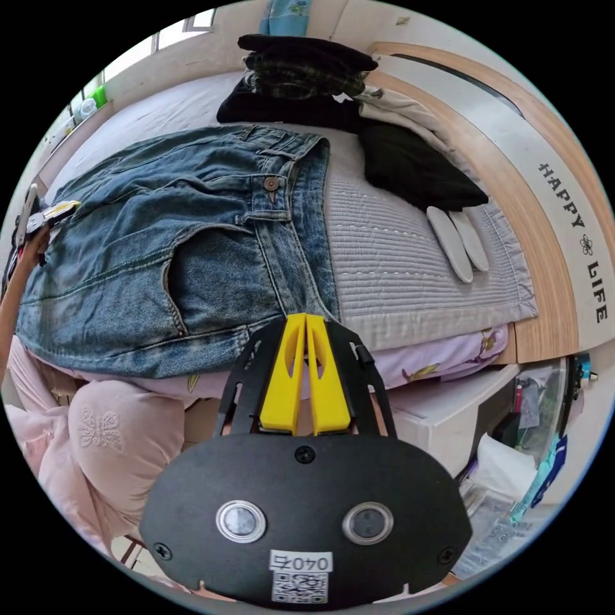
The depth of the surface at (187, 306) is 17 centimetres.
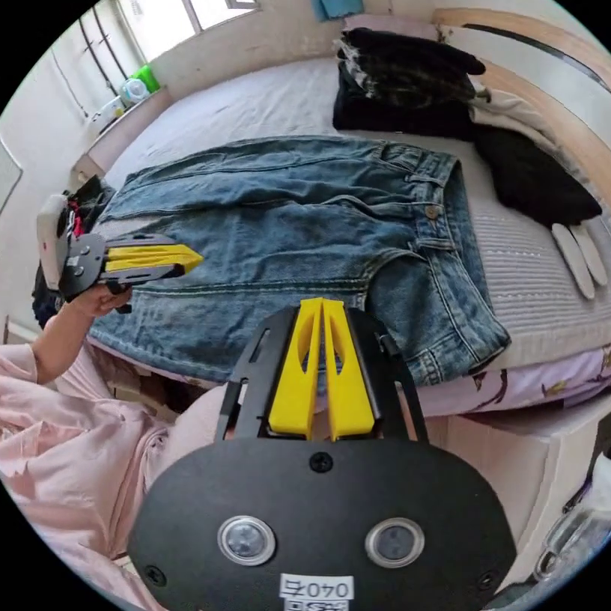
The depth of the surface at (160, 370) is 31 centimetres.
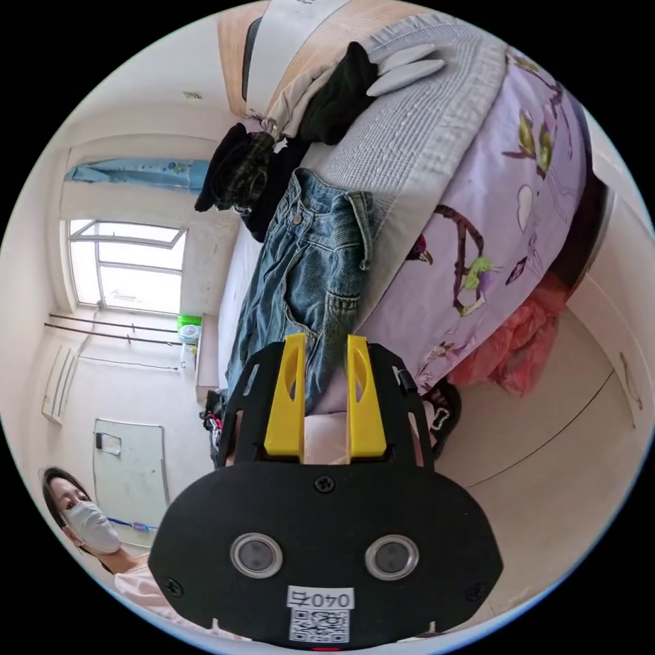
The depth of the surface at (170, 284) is 216 centimetres.
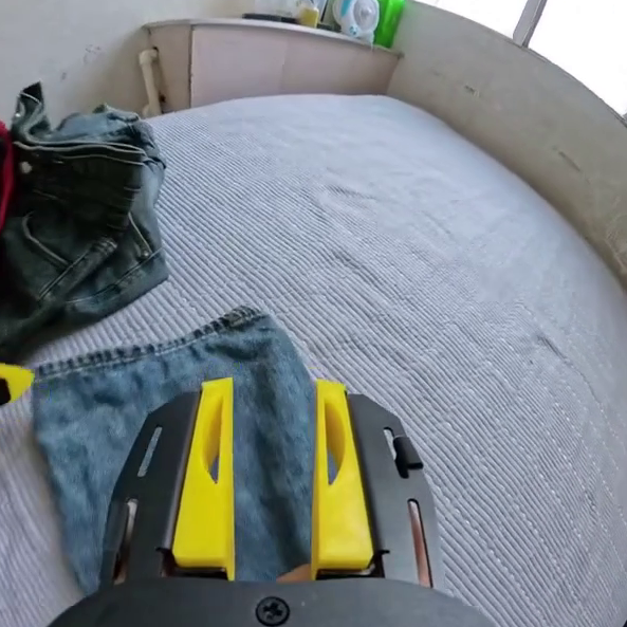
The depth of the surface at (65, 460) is 15 centimetres.
